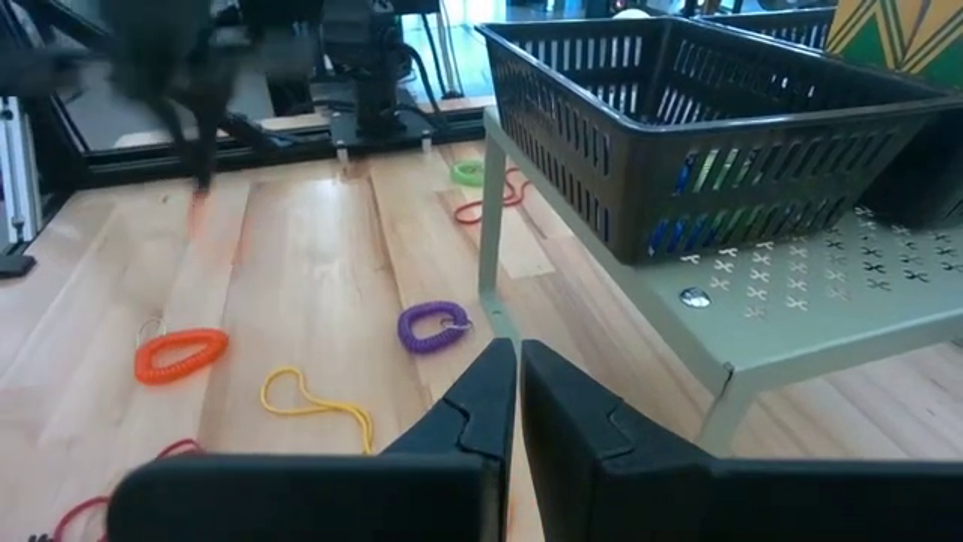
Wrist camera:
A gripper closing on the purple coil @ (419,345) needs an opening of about 2.1 inches.
